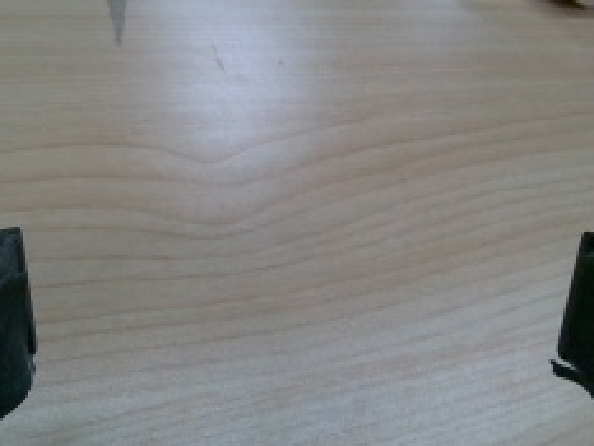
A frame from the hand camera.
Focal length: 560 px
Say the depth of the spot at pixel (151,8). I need it in m. Leave out the unit. 0.218
Checking: how far is the spot at pixel (299,302) from my camera right now in m? Leave out the unit. 0.140
Need depth of the spot at pixel (217,194) from the camera. I need it in m. Leave out the unit. 0.159
distance from camera to the spot at pixel (381,19) in m? Leave out the unit. 0.244
Distance of the spot at pixel (353,284) from the lens in m? Leave out the unit. 0.147
Could you estimate how far the spot at pixel (360,439) is from the camera in m? Leave out the unit. 0.120
How far does the camera sit from the spot at pixel (240,324) in m? Leave out the unit. 0.132
